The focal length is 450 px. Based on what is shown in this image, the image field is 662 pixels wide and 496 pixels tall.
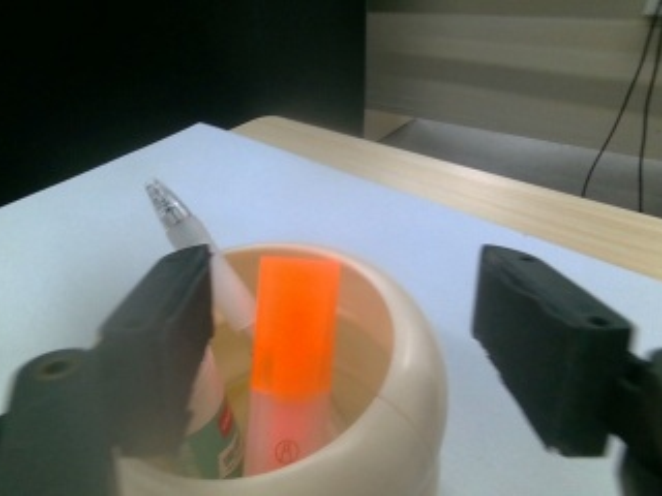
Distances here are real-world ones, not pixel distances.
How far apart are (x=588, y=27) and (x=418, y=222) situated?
1119 mm

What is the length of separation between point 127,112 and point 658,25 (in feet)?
3.788

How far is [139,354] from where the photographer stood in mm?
65

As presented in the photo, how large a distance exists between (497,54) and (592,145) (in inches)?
14.31

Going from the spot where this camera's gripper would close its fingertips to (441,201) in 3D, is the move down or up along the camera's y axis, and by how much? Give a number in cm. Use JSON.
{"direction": "up", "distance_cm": 4.5}

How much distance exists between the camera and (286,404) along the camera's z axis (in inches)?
4.94

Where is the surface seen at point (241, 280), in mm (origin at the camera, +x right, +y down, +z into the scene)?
(-30, 11, 148)

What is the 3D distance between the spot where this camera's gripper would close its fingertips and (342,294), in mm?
37

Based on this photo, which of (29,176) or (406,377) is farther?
(29,176)

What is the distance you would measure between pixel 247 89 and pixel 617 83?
917 millimetres

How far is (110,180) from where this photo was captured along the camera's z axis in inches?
16.96

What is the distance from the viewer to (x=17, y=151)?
2.032 ft

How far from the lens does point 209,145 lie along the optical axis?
1.552 ft

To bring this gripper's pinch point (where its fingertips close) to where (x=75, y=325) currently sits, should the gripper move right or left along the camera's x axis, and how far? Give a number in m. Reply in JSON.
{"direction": "left", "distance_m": 0.160}

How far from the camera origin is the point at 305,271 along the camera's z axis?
12.9 cm

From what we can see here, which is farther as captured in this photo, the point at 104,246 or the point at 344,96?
the point at 344,96

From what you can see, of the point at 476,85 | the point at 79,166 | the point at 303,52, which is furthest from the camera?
the point at 476,85

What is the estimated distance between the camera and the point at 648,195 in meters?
1.281

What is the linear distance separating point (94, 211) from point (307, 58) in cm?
76.3

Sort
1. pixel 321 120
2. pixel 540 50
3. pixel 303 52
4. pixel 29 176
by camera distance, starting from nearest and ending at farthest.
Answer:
pixel 29 176, pixel 303 52, pixel 321 120, pixel 540 50

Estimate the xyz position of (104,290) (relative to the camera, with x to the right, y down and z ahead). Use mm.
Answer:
(-153, 29, 294)

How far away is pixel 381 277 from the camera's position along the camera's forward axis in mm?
133

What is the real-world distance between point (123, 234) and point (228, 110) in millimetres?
593

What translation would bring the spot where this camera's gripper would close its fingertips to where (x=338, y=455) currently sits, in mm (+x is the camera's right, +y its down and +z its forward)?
(-1, 36, -21)

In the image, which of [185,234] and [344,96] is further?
[344,96]

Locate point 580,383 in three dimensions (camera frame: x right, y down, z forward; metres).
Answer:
(0.037, 0.020, 0.070)

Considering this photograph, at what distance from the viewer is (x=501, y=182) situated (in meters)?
0.400
